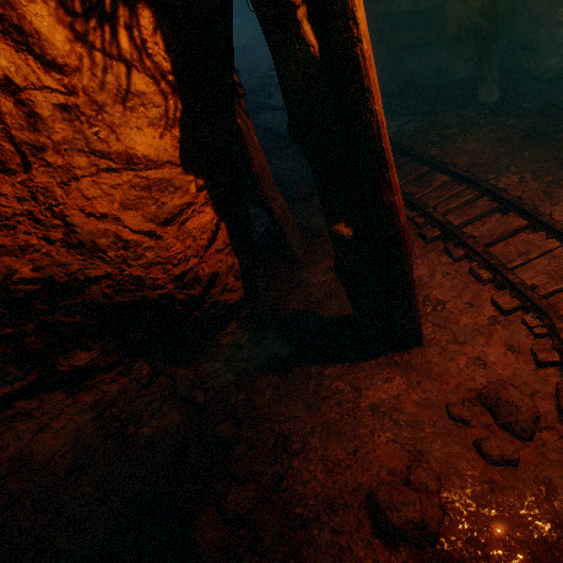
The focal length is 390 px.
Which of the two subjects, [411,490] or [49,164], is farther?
[411,490]

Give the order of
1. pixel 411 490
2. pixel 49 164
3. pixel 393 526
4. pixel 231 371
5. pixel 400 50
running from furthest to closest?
pixel 400 50 > pixel 231 371 > pixel 411 490 > pixel 393 526 > pixel 49 164

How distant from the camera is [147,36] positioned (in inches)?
73.3

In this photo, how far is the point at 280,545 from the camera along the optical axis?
8.94 feet

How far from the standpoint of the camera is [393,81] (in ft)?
24.1

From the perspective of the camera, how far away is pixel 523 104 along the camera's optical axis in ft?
18.6

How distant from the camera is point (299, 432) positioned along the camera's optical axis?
3.34m

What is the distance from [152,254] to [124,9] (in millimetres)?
1239

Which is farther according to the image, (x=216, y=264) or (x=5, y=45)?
(x=216, y=264)

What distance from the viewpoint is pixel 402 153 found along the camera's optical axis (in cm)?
559

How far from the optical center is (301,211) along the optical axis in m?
5.37

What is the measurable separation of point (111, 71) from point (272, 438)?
2877mm

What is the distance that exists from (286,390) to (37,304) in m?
2.26

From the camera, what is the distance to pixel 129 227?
2140 mm

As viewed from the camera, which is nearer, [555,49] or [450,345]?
[450,345]

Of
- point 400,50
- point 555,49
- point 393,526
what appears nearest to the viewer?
point 393,526

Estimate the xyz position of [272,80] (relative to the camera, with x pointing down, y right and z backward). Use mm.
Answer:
(-5546, -235, -10431)

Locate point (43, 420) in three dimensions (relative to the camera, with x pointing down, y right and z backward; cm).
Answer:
(90, -156, -266)

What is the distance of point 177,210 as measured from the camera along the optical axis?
2.34 metres

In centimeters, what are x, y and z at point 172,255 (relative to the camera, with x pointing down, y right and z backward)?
(-17, -67, -242)

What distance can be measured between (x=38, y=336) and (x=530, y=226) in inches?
173

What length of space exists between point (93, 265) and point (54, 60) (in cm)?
100

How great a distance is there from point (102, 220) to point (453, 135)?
16.9 ft
